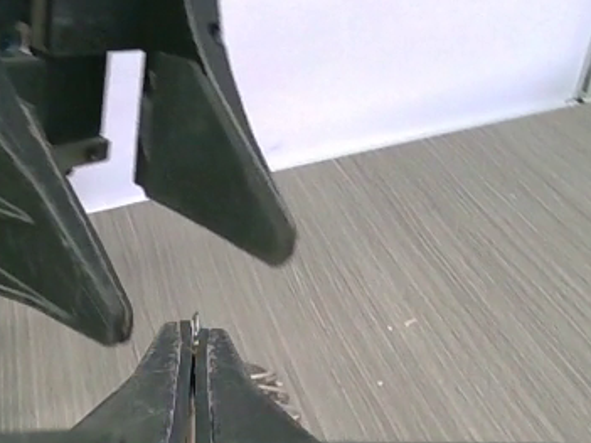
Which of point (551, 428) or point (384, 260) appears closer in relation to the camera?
point (551, 428)

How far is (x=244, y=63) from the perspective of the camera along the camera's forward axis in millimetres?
687

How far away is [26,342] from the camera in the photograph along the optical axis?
1.698 feet

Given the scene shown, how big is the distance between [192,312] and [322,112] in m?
0.31

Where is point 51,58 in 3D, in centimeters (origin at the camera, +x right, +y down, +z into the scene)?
(-7.4, -5.0, 19.6)

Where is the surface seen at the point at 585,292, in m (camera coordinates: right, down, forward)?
(0.230, 0.058, 0.557)

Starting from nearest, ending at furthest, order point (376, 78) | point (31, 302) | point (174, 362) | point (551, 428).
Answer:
point (174, 362) < point (31, 302) < point (551, 428) < point (376, 78)

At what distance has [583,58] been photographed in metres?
0.84

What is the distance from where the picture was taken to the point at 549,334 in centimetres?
52.1

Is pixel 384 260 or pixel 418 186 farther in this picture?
pixel 418 186

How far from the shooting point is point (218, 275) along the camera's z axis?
1.898 feet

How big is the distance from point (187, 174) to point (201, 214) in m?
0.01

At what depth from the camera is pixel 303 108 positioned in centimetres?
74.2

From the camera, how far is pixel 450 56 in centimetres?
77.2

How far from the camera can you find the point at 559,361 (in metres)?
0.50

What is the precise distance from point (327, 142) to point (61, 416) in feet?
1.39

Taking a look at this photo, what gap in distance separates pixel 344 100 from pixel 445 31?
0.13 m

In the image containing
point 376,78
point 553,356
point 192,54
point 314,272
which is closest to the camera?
point 192,54

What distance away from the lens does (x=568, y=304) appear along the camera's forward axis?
1.795 ft

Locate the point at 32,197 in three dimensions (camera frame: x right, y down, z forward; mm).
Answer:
(-64, -6, 154)

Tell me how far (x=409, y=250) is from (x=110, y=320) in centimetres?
46.7

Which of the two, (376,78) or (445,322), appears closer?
(445,322)

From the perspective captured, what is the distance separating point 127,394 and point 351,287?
0.47m
